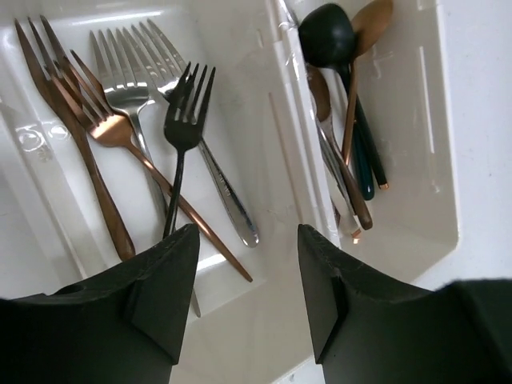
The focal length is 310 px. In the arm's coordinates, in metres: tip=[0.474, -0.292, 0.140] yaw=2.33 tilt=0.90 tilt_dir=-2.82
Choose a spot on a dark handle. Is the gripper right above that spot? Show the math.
Dark handle: at (363, 170)
Where the gripper would land: (187, 206)
Gap right in the image ≈ 0.175 m
Gap up in the image ≈ 0.025 m
Image right, in the arm's axes = (cos(yaw), sin(yaw)) = (cos(2.33), sin(2.33)) = (-0.688, 0.725)
Image up, in the arm's axes = (-sin(yaw), cos(yaw)) = (-0.725, -0.688)
Move = gap right × image right + gap up × image up = 0.175 × (-0.688, 0.725) + 0.025 × (-0.725, -0.688) = (-0.139, 0.110) m
New position = tip + move = (0.474, -0.292) + (-0.139, 0.110) = (0.335, -0.182) m
Length of the move = √((-0.139)² + 0.110²) = 0.177 m
Lined up (within 0.02 m)? 0.177 ≥ 0.02, so no
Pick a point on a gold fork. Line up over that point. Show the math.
Gold fork: at (109, 128)
Where the gripper would land: (187, 206)
Gap right in the image ≈ -0.052 m
Gap up in the image ≈ 0.057 m
Image right, in the arm's axes = (cos(yaw), sin(yaw)) = (cos(2.33), sin(2.33)) = (-0.688, 0.725)
Image up, in the arm's axes = (-sin(yaw), cos(yaw)) = (-0.725, -0.688)
Move = gap right × image right + gap up × image up = -0.052 × (-0.688, 0.725) + 0.057 × (-0.725, -0.688) = (-0.006, -0.077) m
New position = tip + move = (0.474, -0.292) + (-0.006, -0.077) = (0.468, -0.369) m
Length of the move = √((-0.006)² + (-0.077)²) = 0.077 m
Lined up to begin with (within 0.02 m)? 0.077 ≥ 0.02, so no
